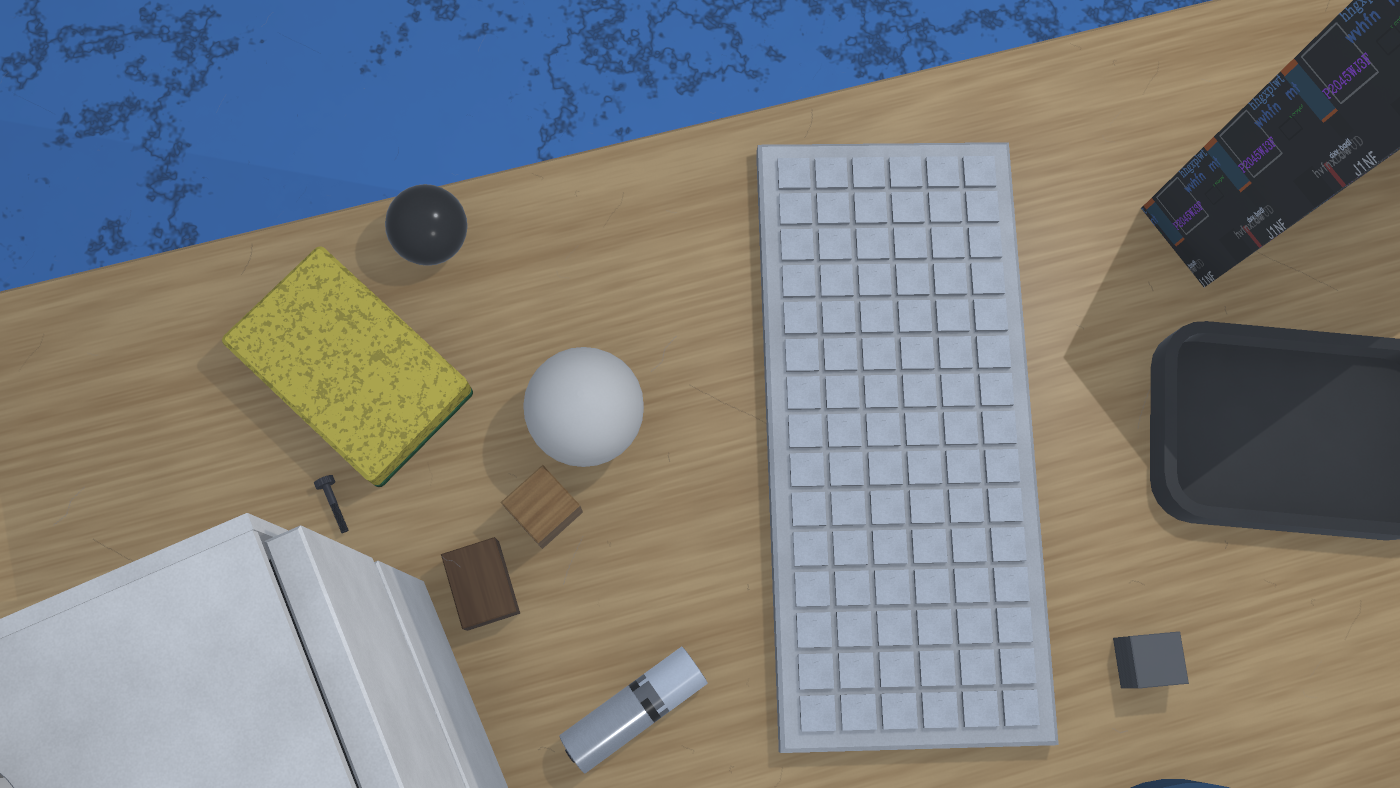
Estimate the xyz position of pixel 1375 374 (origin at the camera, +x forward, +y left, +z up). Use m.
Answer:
(0.663, -0.343, 0.010)

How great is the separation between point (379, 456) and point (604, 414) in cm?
11.1

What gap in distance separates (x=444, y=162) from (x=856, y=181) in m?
0.97

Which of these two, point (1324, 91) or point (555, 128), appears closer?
point (1324, 91)

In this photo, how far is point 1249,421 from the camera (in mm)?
655

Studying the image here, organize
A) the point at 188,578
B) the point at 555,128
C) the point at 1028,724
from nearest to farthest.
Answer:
the point at 188,578, the point at 1028,724, the point at 555,128

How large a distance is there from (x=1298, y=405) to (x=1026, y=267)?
15.2 cm

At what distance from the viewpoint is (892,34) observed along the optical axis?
5.222 feet

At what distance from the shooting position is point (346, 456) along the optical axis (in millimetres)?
613

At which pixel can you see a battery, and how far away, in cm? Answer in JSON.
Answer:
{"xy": [632, 710], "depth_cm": 59.6}

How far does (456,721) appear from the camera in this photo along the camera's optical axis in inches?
21.08

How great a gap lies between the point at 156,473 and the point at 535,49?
3.425 feet

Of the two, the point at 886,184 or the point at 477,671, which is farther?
the point at 886,184

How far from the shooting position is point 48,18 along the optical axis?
1557 mm

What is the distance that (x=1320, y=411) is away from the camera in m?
0.66

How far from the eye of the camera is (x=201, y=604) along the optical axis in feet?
1.27

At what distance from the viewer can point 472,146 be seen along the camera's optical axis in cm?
154.1

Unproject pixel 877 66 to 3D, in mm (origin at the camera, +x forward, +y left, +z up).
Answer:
(1582, -215, 397)
